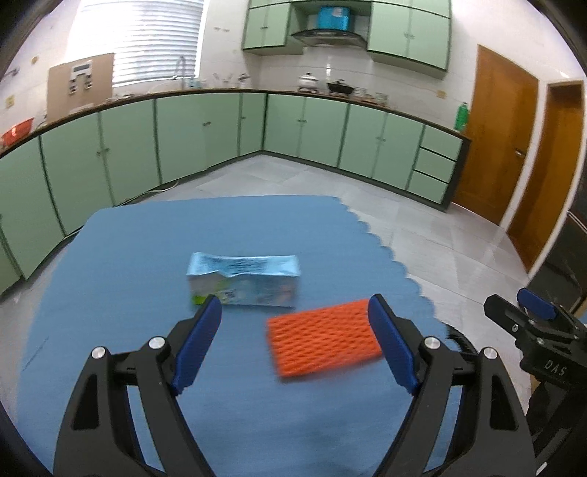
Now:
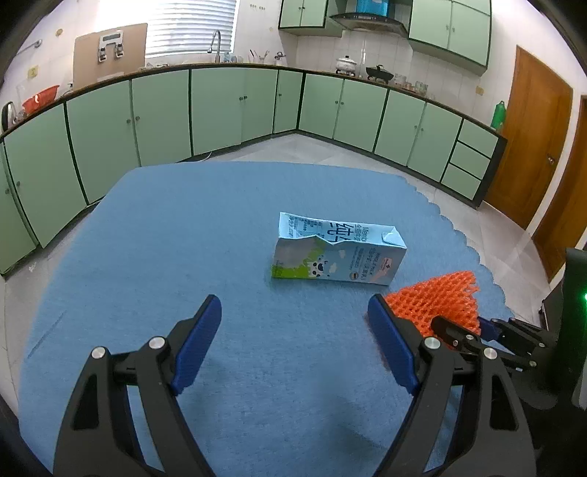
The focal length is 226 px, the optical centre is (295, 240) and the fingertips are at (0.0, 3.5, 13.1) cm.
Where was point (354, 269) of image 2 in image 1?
[258, 295]
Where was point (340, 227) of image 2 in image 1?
[238, 262]
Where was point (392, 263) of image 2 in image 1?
[292, 288]
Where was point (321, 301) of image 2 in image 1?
[236, 322]
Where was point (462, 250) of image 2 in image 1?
[386, 266]
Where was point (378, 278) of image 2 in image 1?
[282, 301]
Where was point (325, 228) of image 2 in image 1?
[226, 263]
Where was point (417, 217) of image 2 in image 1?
[342, 237]
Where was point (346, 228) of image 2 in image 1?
[243, 263]
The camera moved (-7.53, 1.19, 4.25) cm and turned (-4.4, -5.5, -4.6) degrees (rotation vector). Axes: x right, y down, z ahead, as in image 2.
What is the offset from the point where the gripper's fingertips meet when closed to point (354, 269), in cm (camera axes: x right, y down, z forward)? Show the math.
Same point in image 1: (258, 295)
Lens distortion: small
Without the rotation = (258, 295) rotated by (4.4, 5.5, 4.6) degrees = (277, 274)
Disparity in x = 277 − 354 = -77 px
Pixels from centre = 277 − 295 = -18 px
Depth = (focal length × move right − pixels from centre × move ahead) / disparity = (226 × (-7.53) − (-18) × 4.25) / (-77) = (-1701.78 − (-76.5)) / (-77) = -1625.28 / (-77) = 21.1 cm
Right of the camera ≈ 5.6 cm
Down from the camera ≈ 2.8 cm
From the fingertips = (right, down, depth) − fingertips = (5.6, 2.8, 21.1) − (0.0, 3.5, 13.1) = (5.6, -0.7, 8.0) cm
Would closing now pinch that exact spot? no
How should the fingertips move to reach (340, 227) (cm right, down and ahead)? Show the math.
Same point in image 1: (238, 262)
Lens distortion: small
Without the rotation = (238, 262) rotated by (4.4, 5.5, 4.6) degrees = (260, 241)
Disparity in x = 260 − 340 = -80 px
Pixels from centre = 260 − 295 = -35 px
Depth = (focal length × move right − pixels from centre × move ahead) / disparity = (226 × (-7.53) − (-35) × 4.25) / (-80) = (-1701.78 − (-148.75)) / (-80) = -1553.03 / (-80) = 19.4 cm
Right of the camera = (x − centre x) × depth / focal length = (340 − 295) × 19.4 / 226 = 3.9 cm
Down from the camera = (y − centre y) × depth / focal length = (227 − 240) × 19.4 / 226 = -1.1 cm
From the fingertips = (right, down, depth) − fingertips = (3.9, -1.1, 19.4) − (0.0, 3.5, 13.1) = (3.9, -4.6, 6.3) cm
Would closing now pinch that exact spot? no
